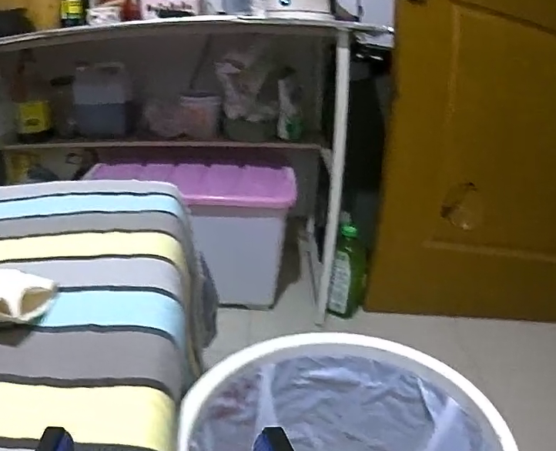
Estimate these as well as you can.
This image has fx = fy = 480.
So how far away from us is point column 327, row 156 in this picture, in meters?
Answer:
1.175 m.
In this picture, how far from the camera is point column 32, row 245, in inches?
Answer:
15.7 in.
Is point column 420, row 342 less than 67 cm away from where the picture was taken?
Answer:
No.
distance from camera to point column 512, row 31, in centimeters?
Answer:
98.2 cm.
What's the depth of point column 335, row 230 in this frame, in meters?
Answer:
1.087 m.
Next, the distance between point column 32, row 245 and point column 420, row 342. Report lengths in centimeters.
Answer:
102.1 cm.
